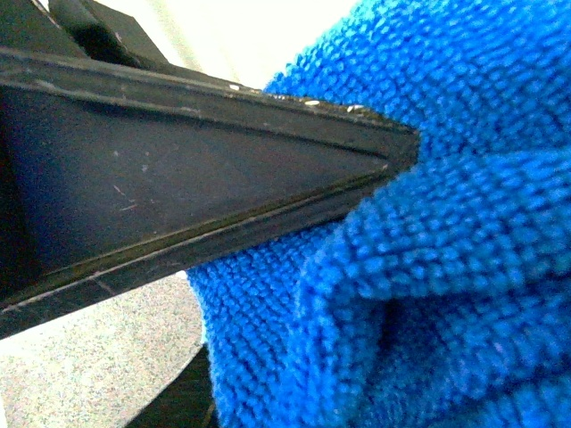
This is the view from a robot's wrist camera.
<question>Tell me the distance from the camera to the spot at pixel [74, 403]. Use meters. A rough figure will do. Format: JSON</question>
<answer>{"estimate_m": 0.43}</answer>
<question>Tell me the distance from the camera to the spot at pixel [108, 234]. Use meters. A rough figure will do. Format: JSON</question>
<answer>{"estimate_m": 0.07}</answer>
<question>Tell me the distance from the camera to the spot at pixel [151, 357]. Use meters. A rough figure will do. Format: JSON</question>
<answer>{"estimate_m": 0.44}</answer>
<question>Tell me the distance from the camera to the spot at pixel [174, 242]. Use meters. A rough figure will do. Format: JSON</question>
<answer>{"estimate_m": 0.07}</answer>
<question>Tell me the distance from the camera to the spot at pixel [384, 35]. Use meters. A rough figure will do. Format: JSON</question>
<answer>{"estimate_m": 0.07}</answer>
